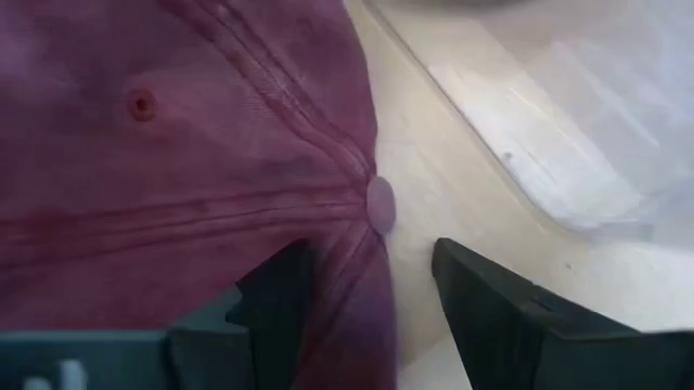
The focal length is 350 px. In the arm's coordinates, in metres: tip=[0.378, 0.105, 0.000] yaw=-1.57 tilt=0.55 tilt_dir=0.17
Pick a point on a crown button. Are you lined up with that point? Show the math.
Crown button: at (381, 204)
Spot straight below the gripper: (381, 255)
Gap right in the picture ~ 0.000 m
Gap up in the picture ~ 0.017 m
Picture right, in the arm's axes = (cos(yaw), sin(yaw)) = (cos(-1.57), sin(-1.57)) = (0.001, -1.000)
Picture up, in the arm's axes = (-sin(yaw), cos(yaw)) = (1.000, 0.001)
Move = gap right * picture right + gap up * picture up = 0.000 * (0.001, -1.000) + 0.017 * (1.000, 0.001) = (0.017, 0.000) m
New position = tip + move = (0.378, 0.105) + (0.017, 0.000) = (0.395, 0.105) m
Distance to move = sqrt(0.017**2 + 0.000**2) = 0.017 m
Lined up (within 0.02 m)? 0.017 < 0.02, so yes
